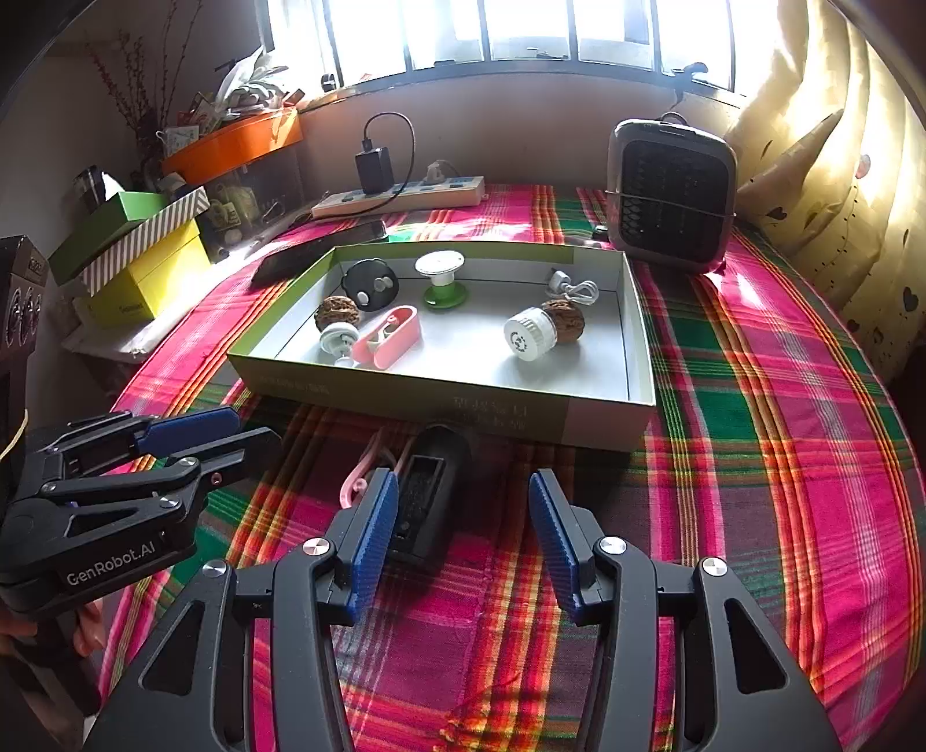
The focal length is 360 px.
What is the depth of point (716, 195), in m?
0.203
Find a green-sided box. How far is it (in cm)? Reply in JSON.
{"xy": [484, 395], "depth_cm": 15.2}
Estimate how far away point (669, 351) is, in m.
0.204
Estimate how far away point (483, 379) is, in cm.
20.2
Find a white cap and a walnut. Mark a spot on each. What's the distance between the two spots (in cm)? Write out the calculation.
White cap: pixel (528, 332), depth ≈ 18.9 cm
Walnut: pixel (567, 317), depth ≈ 20.0 cm
Gap in the image plane ≈ 2.9 cm
Depth gap = 20.0 - 18.9 = 1.1 cm
Distance = √(gap in the image plane² + depth gap²) = √(2.9² + 1.1²) = 3.1 cm
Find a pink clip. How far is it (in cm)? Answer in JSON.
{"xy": [397, 330], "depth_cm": 21.3}
